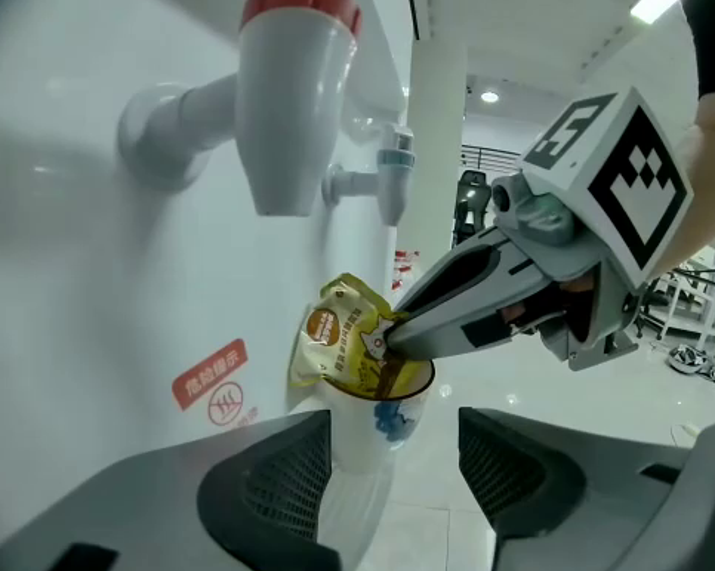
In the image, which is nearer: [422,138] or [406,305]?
[406,305]

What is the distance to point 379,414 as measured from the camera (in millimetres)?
125

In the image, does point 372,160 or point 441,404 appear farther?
point 441,404

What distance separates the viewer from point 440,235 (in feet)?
4.032

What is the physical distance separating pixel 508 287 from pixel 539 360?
1551 mm

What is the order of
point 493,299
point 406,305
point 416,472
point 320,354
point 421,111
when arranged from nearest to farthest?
point 493,299 → point 320,354 → point 406,305 → point 416,472 → point 421,111

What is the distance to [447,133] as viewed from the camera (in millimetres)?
1091

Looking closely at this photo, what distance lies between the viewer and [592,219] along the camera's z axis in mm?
61

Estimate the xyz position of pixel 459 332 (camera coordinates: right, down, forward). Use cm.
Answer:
(5.6, 2.6, 11.3)

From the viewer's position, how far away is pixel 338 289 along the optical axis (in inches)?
5.79

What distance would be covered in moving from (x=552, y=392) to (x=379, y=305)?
129.1 centimetres

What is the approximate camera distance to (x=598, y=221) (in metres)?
0.058

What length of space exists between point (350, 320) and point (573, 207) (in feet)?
0.459

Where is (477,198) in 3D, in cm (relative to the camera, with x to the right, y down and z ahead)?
(158.0, -121.6, 266.9)

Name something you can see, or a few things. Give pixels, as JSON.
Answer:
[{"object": "cup", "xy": [363, 437]}]

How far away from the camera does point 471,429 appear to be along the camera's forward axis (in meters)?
0.070

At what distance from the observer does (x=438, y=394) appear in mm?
858

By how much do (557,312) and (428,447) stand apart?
0.742 m
